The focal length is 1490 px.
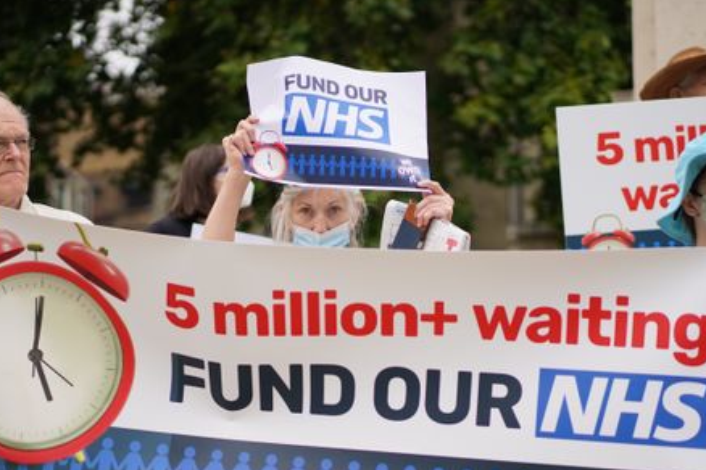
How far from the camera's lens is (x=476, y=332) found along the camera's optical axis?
3756 mm

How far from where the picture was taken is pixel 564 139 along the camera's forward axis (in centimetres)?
561

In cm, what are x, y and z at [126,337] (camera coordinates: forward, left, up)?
(395, 60, -27)

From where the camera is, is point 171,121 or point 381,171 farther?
point 171,121

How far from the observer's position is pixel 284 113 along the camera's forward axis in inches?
174

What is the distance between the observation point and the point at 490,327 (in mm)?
3748

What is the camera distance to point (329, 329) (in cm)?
386

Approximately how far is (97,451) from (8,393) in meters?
0.28

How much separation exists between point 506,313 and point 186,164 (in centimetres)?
294

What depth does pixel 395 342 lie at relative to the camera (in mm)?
3811

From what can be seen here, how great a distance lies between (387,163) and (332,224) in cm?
32

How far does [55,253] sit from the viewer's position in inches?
156

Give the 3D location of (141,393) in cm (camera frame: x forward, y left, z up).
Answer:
(393, 56, -42)

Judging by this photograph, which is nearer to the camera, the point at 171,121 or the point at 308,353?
the point at 308,353

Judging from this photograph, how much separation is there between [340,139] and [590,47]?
9.65 m

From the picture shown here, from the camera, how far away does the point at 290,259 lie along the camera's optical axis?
12.7 feet

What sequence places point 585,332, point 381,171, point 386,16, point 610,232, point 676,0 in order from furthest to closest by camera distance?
point 386,16 > point 676,0 > point 610,232 > point 381,171 > point 585,332

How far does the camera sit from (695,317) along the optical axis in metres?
3.53

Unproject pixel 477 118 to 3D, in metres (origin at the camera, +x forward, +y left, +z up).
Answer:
(13.74, -1.15, 1.08)

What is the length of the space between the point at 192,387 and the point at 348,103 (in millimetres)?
1075

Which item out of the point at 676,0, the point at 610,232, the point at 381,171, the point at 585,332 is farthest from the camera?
the point at 676,0

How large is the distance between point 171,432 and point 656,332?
1285 mm

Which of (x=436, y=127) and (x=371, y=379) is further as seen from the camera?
(x=436, y=127)
